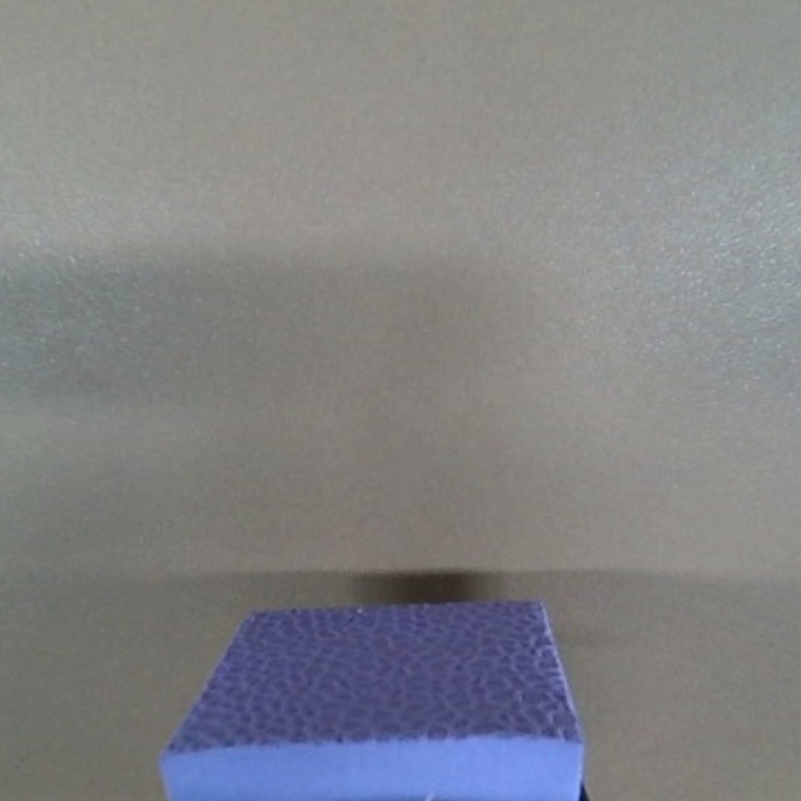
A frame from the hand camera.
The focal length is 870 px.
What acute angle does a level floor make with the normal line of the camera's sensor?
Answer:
81°.
